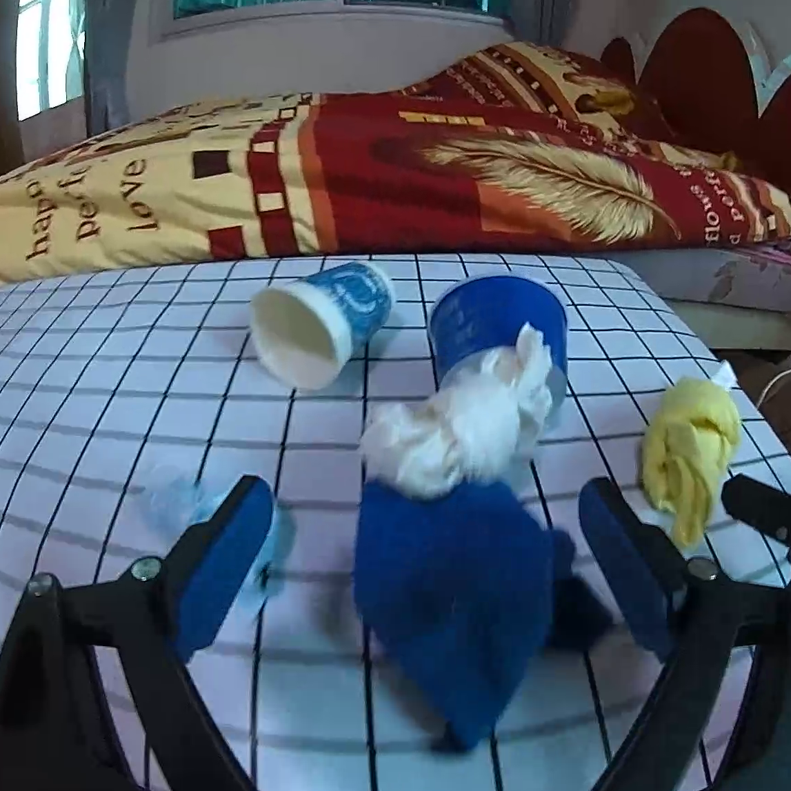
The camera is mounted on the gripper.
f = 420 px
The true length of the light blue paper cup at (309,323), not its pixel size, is 9.4 cm.
